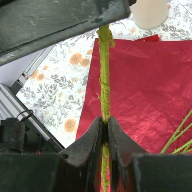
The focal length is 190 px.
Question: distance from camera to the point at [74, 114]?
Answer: 22.1 in.

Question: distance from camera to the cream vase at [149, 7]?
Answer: 18.8 in.

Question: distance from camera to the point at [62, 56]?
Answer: 26.1 in.

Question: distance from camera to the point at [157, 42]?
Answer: 20.5 in.

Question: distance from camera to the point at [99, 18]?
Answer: 3.0 in.

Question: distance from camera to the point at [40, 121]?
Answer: 24.0 in.

